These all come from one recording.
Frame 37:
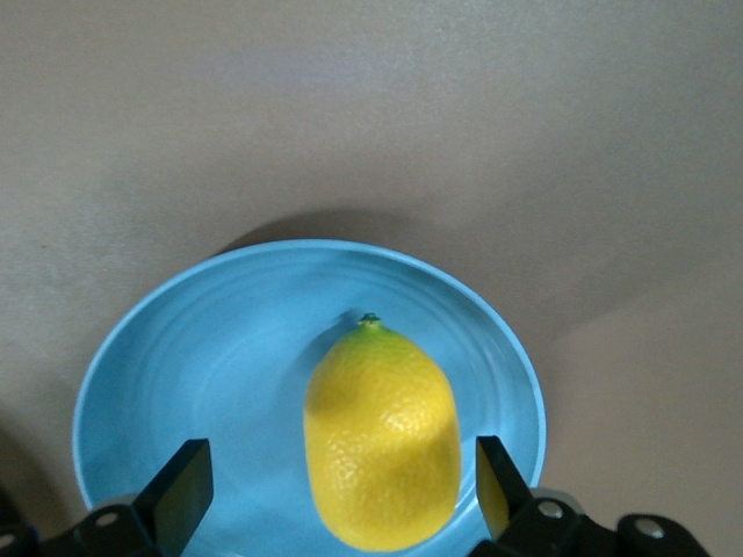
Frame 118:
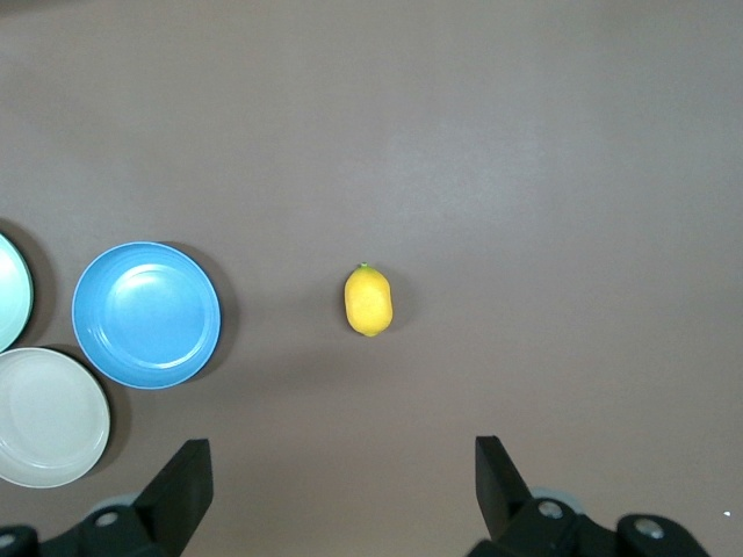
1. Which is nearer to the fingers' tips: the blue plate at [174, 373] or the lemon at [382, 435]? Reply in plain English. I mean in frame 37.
The lemon.
